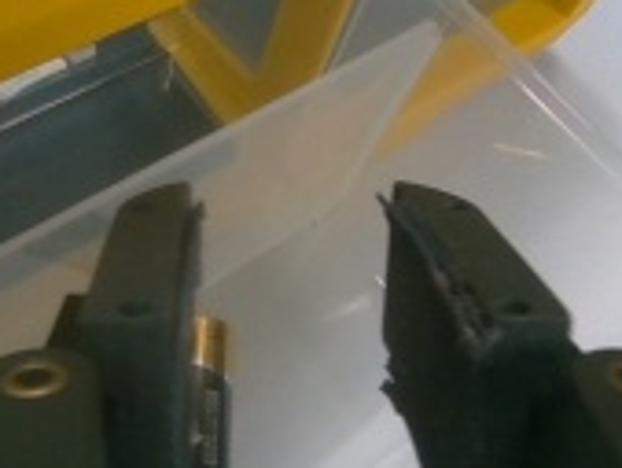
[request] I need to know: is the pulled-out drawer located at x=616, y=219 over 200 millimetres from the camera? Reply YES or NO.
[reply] YES
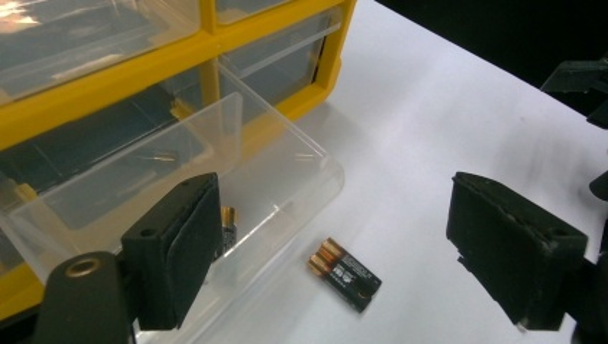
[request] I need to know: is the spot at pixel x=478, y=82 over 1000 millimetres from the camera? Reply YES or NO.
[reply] NO
